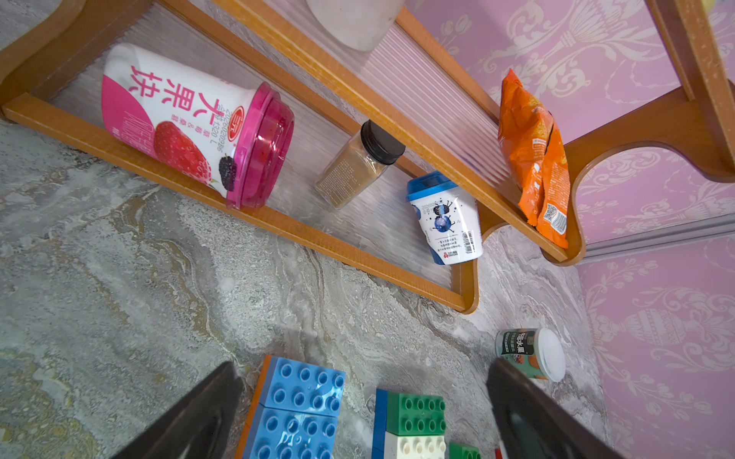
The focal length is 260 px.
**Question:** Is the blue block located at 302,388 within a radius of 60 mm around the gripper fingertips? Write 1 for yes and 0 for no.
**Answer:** 0

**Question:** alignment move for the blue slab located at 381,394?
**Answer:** The move is 18 mm to the right and 185 mm down.

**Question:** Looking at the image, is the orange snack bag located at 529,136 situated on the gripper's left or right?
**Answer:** Right, that's it.

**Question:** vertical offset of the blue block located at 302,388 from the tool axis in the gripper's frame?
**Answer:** The gripper's vertical error to the blue block located at 302,388, expressed in its own frame, is 113 mm down.

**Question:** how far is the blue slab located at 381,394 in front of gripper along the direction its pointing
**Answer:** 106 mm forward.

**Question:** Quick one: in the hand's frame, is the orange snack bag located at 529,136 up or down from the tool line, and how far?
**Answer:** A correction of 49 mm up.

